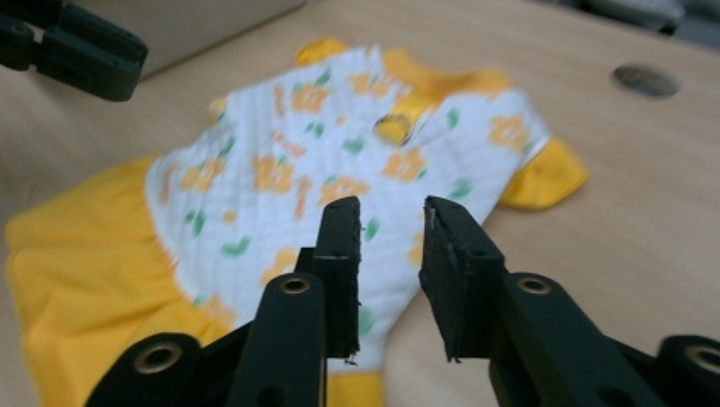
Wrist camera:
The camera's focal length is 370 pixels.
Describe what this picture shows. A black two-fingered gripper is above a small yellow and white garment with a flower print, which is lying on a light wood-look table.
Say the depth of the dress located at (281,170). 23.1 centimetres
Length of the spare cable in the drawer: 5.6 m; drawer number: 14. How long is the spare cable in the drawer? 5.6 m
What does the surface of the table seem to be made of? It seems to be made of light wood or a wood-look laminate.
Need the closer of pixel (65,19) and pixel (686,72) to the camera. pixel (65,19)
Is it pixel (155,116) or pixel (34,302) that's farther from the camera? pixel (155,116)
